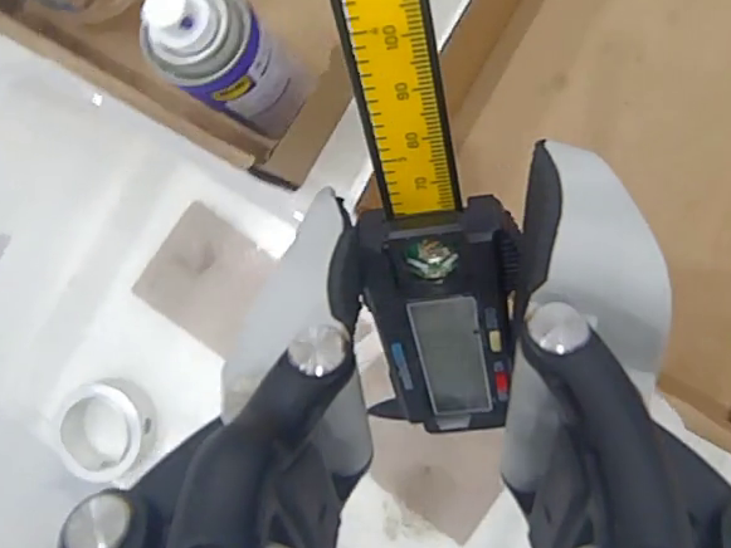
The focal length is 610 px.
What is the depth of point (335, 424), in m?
0.086
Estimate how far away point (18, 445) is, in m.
0.305
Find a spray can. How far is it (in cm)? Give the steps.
Location: (204, 39)
Endpoints: (194, 96), (252, 8)
Size in the image = √((252 - 194)² + (96 - 8)²) = 105 px
Real size ≈ 4.1 cm
Depth = focal length · real size / size in the image = 610 · 4.1 / 105 = 23.8 cm
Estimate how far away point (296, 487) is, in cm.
7.8
